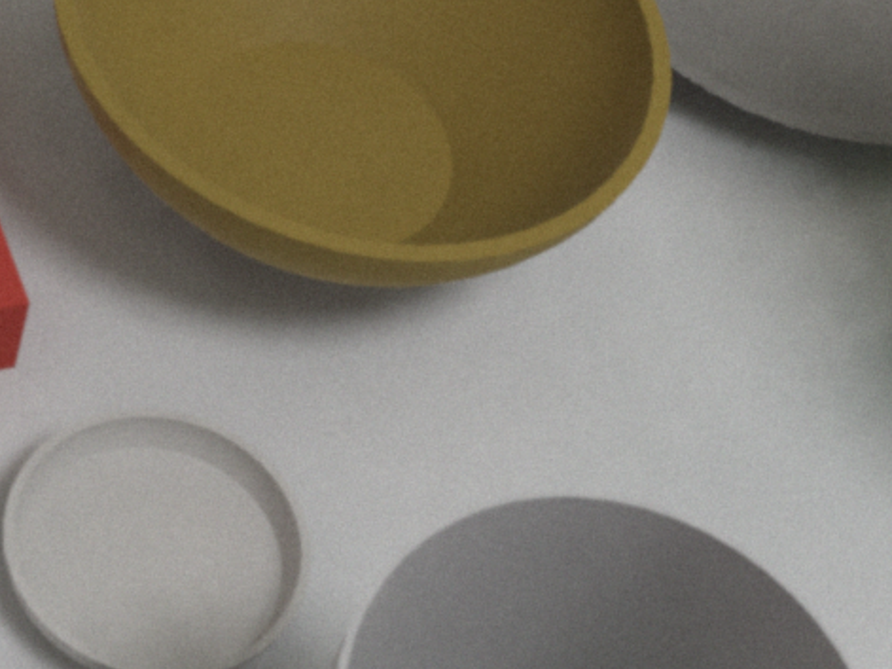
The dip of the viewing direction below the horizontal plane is 51 deg.
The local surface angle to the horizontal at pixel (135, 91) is 47 deg.
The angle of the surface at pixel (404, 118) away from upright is 90 deg.
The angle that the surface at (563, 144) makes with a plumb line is 38 deg.
